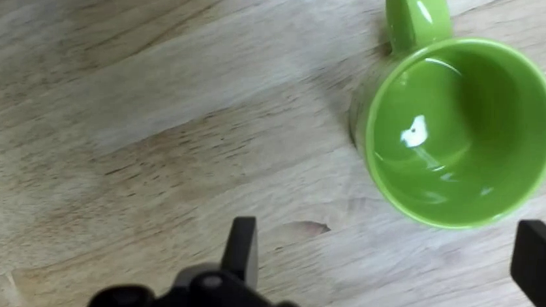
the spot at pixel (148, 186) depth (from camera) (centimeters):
32.6
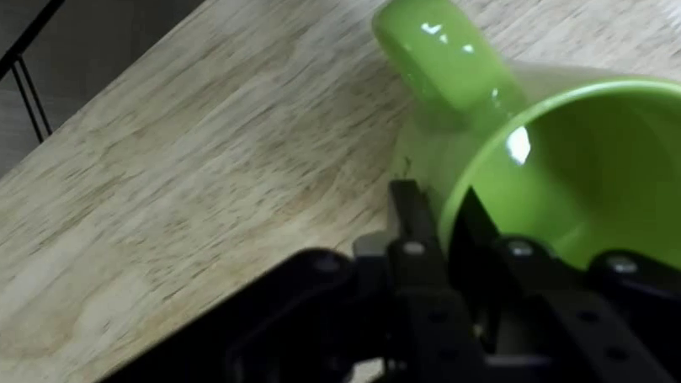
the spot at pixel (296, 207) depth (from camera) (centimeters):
26.8
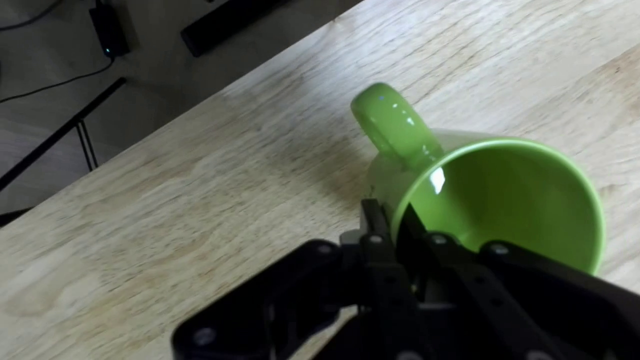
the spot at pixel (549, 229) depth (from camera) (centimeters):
18.3
